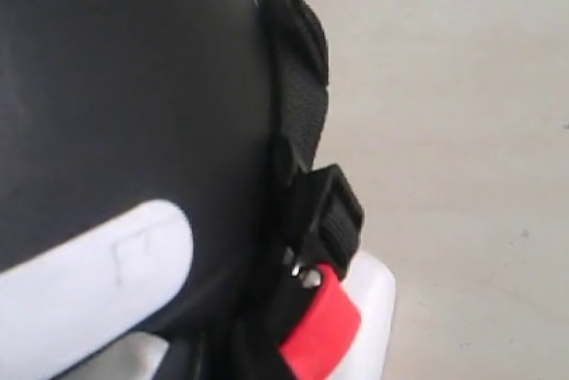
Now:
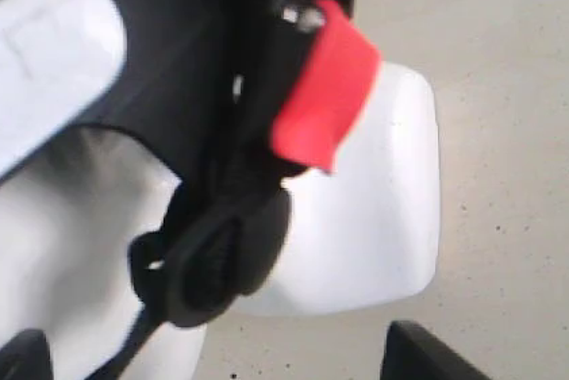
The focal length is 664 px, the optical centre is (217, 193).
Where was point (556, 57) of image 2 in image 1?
[512, 296]
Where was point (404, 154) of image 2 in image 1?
[360, 350]
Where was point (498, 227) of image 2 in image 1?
out of view
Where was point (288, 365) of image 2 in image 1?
out of view
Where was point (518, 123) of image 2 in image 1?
[464, 345]
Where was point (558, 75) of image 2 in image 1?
[511, 313]
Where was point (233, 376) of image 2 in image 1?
out of view
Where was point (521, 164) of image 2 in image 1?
out of view
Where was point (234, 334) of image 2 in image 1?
out of view
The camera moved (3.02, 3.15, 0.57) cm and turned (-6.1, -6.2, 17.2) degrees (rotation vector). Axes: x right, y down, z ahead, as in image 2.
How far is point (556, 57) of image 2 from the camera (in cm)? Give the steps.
Match in image 1: (512, 296)
Lens distortion: small
With the camera's turn undone = (512, 296) rotated by (6.1, 6.2, -17.2) degrees = (608, 122)
Shift in y = 122 - 57 = 65 px
Pixels from centre = 122 - 193 = -71 px
Depth = (focal length * move down - pixels from centre * move ahead) / shift = (664 * 3.15 - (-71) * 0.57) / 65 = (2091.6 - (-40.47)) / 65 = 2132.07 / 65 = 32.8 cm
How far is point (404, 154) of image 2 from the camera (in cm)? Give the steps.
Match in image 1: (360, 350)
Lens distortion: small
With the camera's turn undone = (360, 350) rotated by (6.1, 6.2, -17.2) degrees = (464, 221)
Shift in y = 221 - 154 = 67 px
Pixels from centre = 221 - 193 = 28 px
Depth = (focal length * move down - pixels from centre * move ahead) / shift = (664 * 3.15 - 28 * 0.57) / 67 = (2091.6 - 15.96) / 67 = 2075.64 / 67 = 31.0 cm
